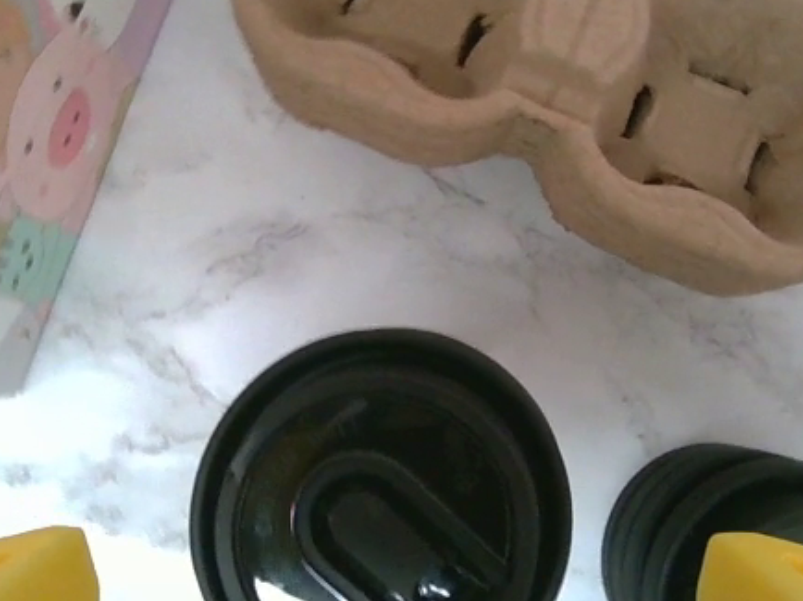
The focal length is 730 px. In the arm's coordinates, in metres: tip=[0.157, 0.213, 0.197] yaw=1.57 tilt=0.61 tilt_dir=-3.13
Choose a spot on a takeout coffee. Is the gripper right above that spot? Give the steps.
Takeout coffee: pixel (378, 520)
Spot straight below the gripper: (400, 497)
Gap right in the image ≈ -0.005 m
Gap up in the image ≈ -0.005 m
Image right, in the arm's axes = (cos(yaw), sin(yaw)) = (cos(1.57), sin(1.57)) = (0.001, 1.000)
Image up, in the arm's axes = (-sin(yaw), cos(yaw)) = (-1.000, 0.001)
Move = gap right × image right + gap up × image up = -0.005 × (0.001, 1.000) + (-0.005) × (-1.000, 0.001) = (0.005, -0.005) m
Target = tip + move = (0.157, 0.213) + (0.005, -0.005) = (0.162, 0.208) m
Distance to move = √(0.005² + (-0.005)²) = 0.007 m
Lined up (within 0.02 m)? 0.007 < 0.02, so yes
